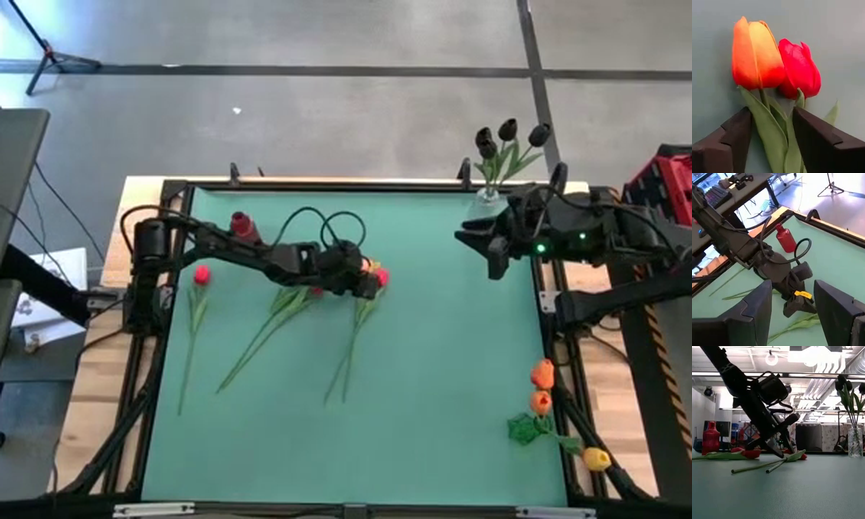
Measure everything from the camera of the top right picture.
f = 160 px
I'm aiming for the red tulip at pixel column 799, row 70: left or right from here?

Right.

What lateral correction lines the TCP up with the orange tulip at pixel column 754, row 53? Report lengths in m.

Left by 0.013 m.

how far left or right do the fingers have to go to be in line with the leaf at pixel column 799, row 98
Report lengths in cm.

Right by 1.6 cm.

